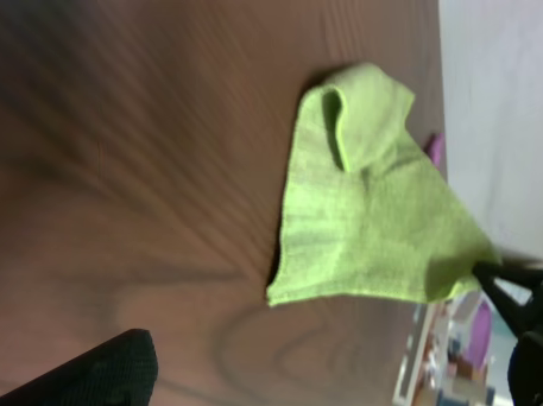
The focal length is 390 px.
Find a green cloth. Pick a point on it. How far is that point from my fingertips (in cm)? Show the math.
Where the fingertips would meet: at (324, 351), depth ≈ 9.5 cm
Green cloth: at (382, 236), depth ≈ 40.5 cm
Forward = object depth − fingertip depth = 40.5 − 9.5 = 31.0 cm
Right of the fingertips ≈ 5.7 cm
Down from the fingertips ≈ -1.0 cm
Distance = √(forward² + right² + down²) = √(31.0² + 5.7² + (-1.0)²) = 31.5 cm
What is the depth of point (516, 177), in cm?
105.5
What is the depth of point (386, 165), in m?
0.396
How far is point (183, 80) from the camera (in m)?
0.177
